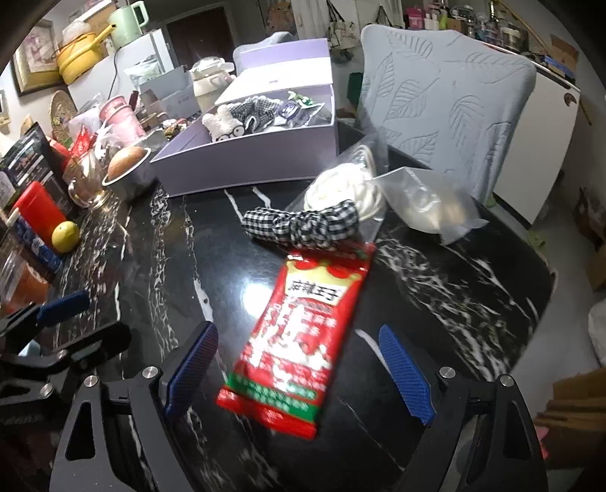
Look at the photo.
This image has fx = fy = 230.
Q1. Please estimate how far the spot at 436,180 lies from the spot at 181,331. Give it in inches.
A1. I get 8.5in.

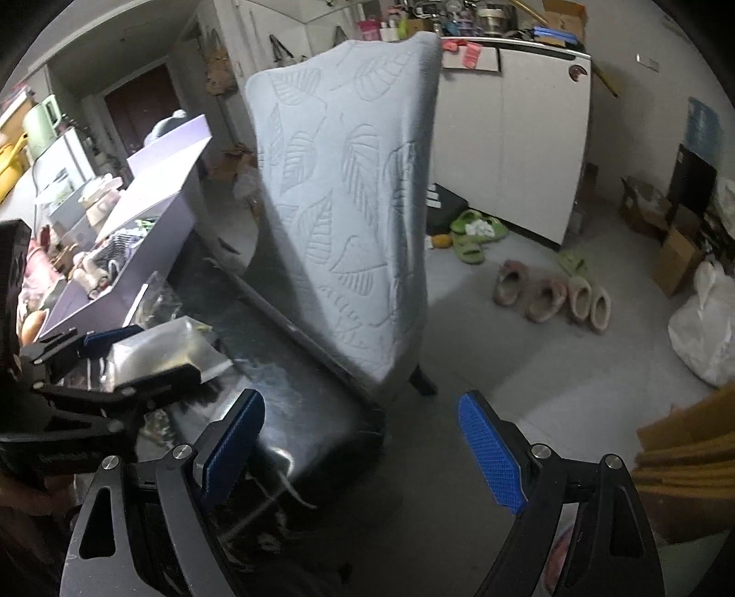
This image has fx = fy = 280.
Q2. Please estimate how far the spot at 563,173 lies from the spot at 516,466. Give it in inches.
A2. I get 53.1in.

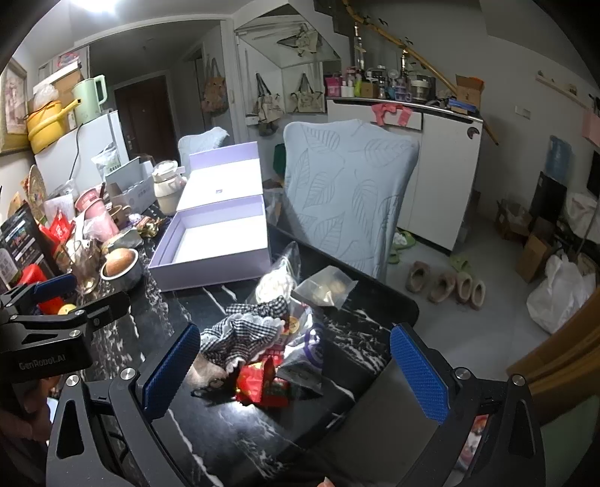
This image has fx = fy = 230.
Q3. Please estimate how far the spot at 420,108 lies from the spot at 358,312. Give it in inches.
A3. I get 56.7in.

